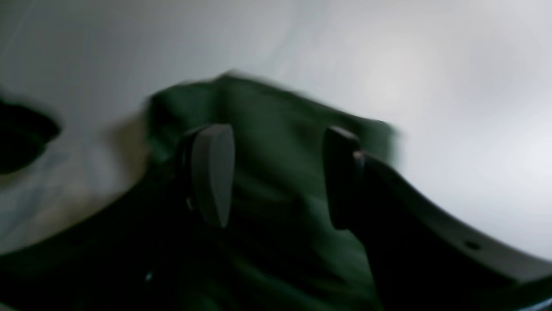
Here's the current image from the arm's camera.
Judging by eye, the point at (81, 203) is 215 millimetres from the camera.
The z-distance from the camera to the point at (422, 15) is 239 millimetres.
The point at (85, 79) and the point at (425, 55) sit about 343 millimetres from each other.
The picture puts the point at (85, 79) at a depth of 241 millimetres.
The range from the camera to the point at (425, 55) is 229 millimetres.
